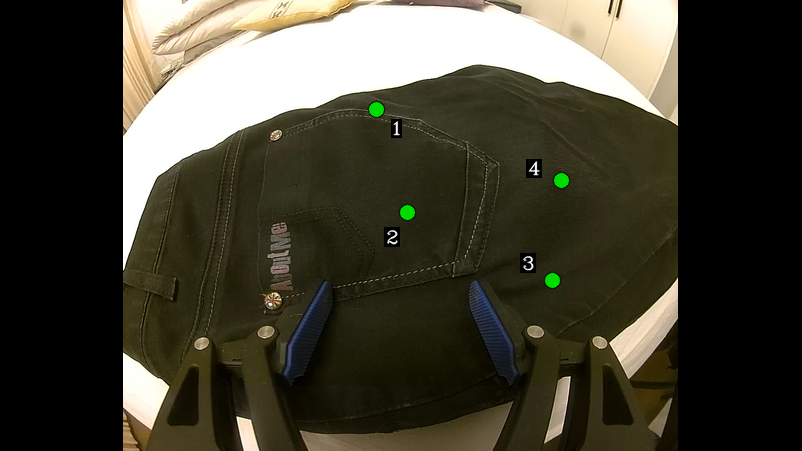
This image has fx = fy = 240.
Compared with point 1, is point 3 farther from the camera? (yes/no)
No
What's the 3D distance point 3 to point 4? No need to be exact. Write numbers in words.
Seven centimetres
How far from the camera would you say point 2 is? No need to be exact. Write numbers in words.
Fourteen centimetres
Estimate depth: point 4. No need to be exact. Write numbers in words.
Fourteen centimetres
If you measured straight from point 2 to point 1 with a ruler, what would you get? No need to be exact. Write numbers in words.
Eight centimetres
